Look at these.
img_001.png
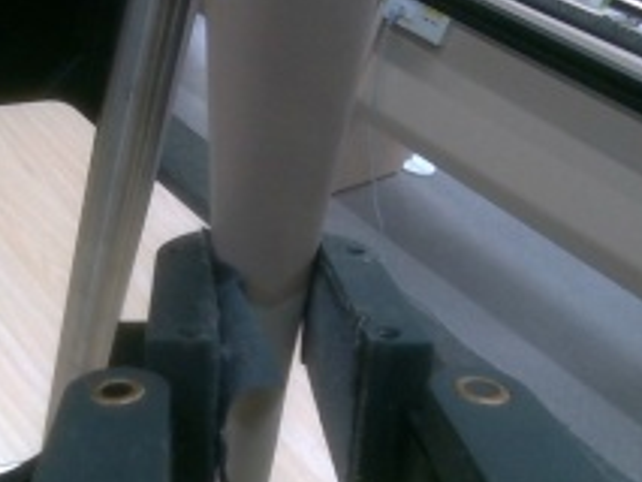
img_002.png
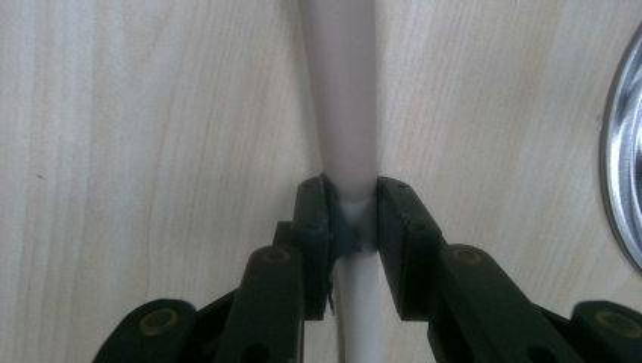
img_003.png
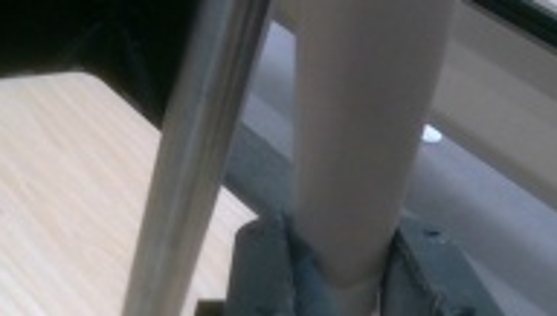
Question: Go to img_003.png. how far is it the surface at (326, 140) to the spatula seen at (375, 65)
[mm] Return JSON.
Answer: {"answer_mm": 12}

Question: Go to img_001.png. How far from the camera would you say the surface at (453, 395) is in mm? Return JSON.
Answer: {"answer_mm": 72}

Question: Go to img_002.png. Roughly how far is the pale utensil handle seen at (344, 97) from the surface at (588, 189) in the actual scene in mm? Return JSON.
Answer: {"answer_mm": 103}

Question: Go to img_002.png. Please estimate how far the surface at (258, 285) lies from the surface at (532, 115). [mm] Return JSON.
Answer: {"answer_mm": 107}

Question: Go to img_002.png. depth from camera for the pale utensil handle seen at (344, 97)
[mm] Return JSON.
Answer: {"answer_mm": 83}

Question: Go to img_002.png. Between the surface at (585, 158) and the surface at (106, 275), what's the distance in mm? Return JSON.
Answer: {"answer_mm": 173}

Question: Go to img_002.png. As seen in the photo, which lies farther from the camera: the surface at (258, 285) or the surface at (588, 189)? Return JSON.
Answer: {"answer": "surface at (588, 189)"}

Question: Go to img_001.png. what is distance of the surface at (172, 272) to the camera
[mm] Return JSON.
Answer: {"answer_mm": 88}

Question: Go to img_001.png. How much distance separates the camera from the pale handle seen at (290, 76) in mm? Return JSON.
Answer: {"answer_mm": 77}

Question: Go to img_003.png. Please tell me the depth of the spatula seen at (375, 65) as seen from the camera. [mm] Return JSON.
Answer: {"answer_mm": 77}

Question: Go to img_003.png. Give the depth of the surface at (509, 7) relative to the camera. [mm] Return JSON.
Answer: {"answer_mm": 1471}

